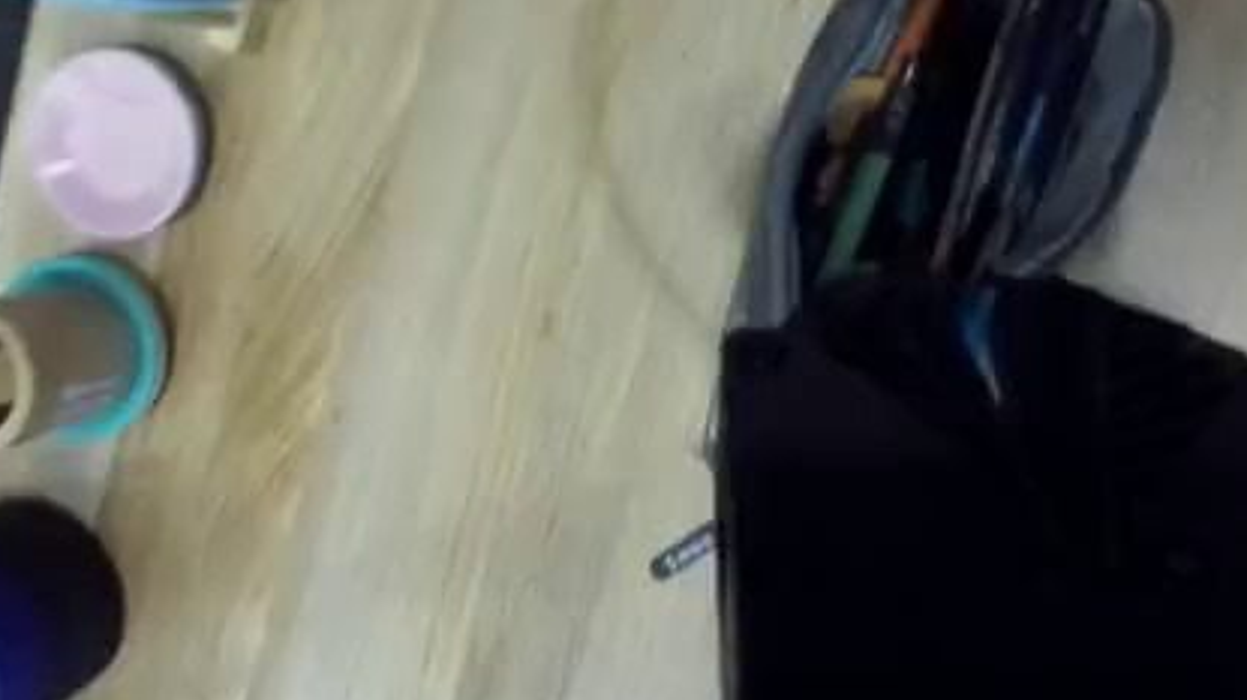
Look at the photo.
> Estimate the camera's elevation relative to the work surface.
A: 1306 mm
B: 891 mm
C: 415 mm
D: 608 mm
C: 415 mm
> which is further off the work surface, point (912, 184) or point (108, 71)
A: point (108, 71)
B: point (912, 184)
B: point (912, 184)
